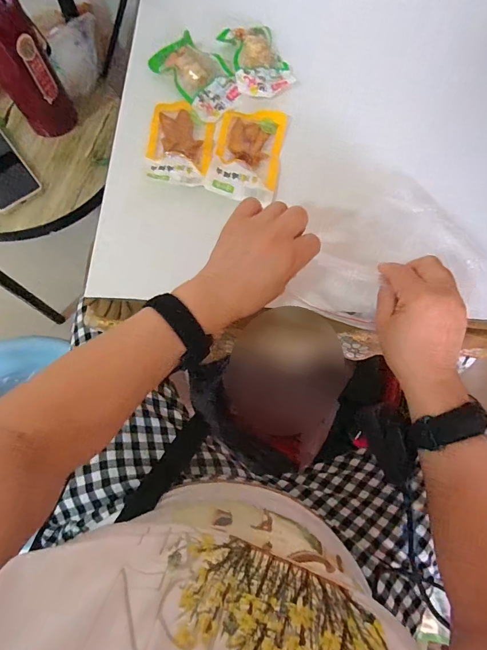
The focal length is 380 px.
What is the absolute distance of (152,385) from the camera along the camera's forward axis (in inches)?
12.63

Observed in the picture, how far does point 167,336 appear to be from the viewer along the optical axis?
0.31 metres

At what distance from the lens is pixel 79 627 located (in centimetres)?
18.3

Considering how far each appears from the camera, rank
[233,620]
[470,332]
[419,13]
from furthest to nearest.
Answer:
[419,13] > [470,332] > [233,620]

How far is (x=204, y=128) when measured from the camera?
1.585 feet

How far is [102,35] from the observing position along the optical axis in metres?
0.67

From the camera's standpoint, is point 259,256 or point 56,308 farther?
point 56,308

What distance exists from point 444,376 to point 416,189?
0.27 meters

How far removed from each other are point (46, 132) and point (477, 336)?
0.69 metres

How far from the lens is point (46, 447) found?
25.2 centimetres

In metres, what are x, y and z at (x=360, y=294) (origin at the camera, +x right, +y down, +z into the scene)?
(0.125, -0.033, 0.407)

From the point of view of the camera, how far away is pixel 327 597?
23.6cm

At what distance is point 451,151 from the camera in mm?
578

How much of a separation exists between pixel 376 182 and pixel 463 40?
0.30m

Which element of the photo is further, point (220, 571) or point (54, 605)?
point (220, 571)

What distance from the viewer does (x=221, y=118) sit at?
49.0 cm

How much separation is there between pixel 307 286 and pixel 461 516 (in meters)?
0.25

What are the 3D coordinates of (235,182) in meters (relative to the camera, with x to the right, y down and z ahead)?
(-0.010, -0.171, 0.454)

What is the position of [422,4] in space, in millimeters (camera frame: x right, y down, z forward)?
(277, -494, 585)

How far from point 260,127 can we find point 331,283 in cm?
22.8

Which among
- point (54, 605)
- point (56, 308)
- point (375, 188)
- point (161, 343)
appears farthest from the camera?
point (56, 308)

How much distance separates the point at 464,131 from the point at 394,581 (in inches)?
24.16

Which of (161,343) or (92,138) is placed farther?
(92,138)
